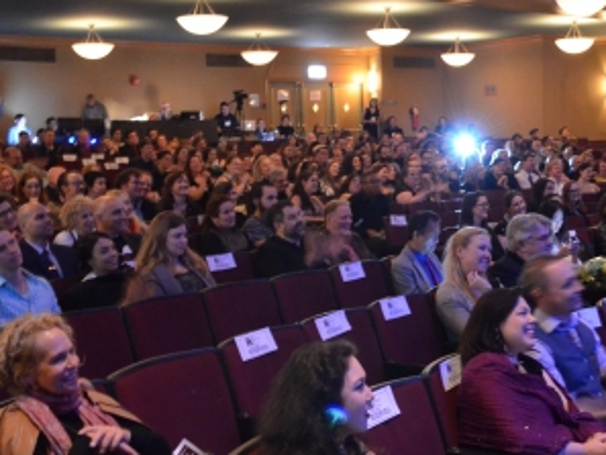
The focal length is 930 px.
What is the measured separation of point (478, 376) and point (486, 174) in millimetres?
7730

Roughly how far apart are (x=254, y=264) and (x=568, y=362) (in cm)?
245

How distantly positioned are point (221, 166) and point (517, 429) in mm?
7397

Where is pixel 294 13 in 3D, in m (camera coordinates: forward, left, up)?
(13.45, 0.10, 3.03)

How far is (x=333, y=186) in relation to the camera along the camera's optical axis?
902cm

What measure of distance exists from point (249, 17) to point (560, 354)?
37.8 ft

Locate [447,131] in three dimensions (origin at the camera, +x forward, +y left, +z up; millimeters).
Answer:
(17899, -2797, 1850)

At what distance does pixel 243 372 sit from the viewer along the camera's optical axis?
3.07 metres

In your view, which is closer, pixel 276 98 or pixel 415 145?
pixel 415 145

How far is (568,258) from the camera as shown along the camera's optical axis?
10.2 feet

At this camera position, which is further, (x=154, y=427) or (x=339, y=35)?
(x=339, y=35)

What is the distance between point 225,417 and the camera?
293 cm

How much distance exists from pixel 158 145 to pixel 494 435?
404 inches

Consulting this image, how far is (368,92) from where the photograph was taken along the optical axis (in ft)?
66.8

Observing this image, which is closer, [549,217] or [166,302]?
[166,302]

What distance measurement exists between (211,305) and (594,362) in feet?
5.33

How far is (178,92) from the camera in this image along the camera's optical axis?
60.6ft

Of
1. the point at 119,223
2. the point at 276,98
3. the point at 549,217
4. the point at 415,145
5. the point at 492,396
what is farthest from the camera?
the point at 276,98

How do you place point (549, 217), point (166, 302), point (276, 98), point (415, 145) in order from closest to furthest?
point (166, 302)
point (549, 217)
point (415, 145)
point (276, 98)

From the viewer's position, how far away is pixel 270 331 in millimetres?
3274

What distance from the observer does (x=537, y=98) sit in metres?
18.0

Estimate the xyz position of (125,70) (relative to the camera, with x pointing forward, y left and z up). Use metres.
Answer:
(17.87, 3.26, 2.89)

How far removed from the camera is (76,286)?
413 cm
